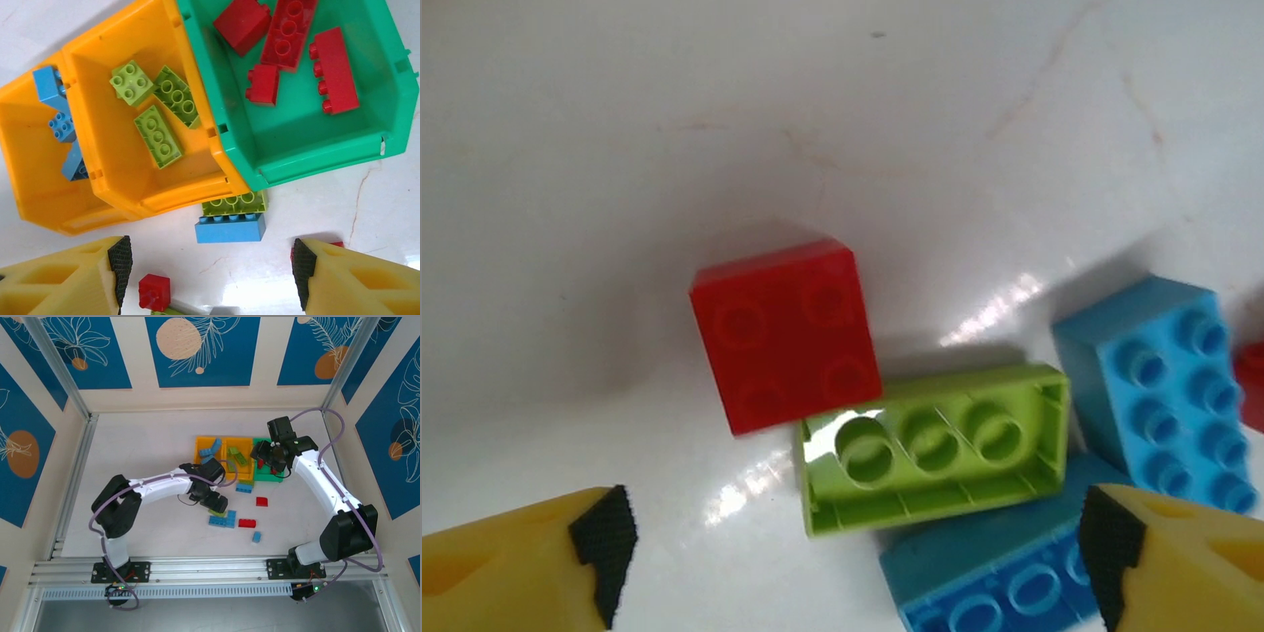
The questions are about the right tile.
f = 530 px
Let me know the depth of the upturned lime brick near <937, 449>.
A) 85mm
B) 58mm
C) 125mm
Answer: C
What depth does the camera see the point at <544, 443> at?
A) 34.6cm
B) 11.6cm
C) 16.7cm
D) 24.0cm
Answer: B
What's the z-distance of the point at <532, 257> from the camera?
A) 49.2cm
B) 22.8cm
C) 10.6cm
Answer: C
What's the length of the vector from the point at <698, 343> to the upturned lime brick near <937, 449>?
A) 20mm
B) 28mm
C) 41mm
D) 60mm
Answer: D
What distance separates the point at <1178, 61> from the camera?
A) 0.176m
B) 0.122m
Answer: B
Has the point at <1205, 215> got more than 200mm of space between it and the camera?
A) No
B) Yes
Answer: A
